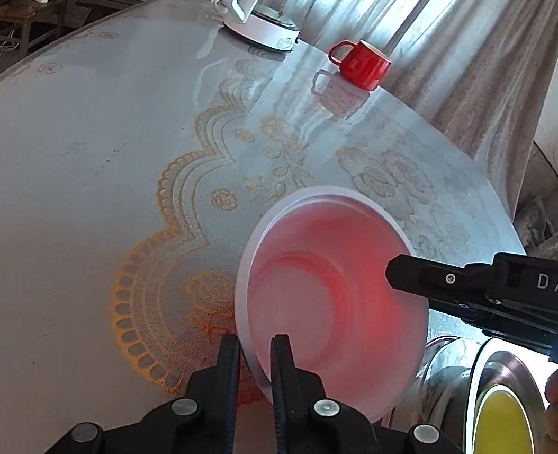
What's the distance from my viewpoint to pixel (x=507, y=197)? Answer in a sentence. The depth is 178.3 cm.
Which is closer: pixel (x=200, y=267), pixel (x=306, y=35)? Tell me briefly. Pixel (x=200, y=267), I think.
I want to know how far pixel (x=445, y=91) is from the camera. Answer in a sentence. Pixel (x=445, y=91) sits about 154.6 cm away.
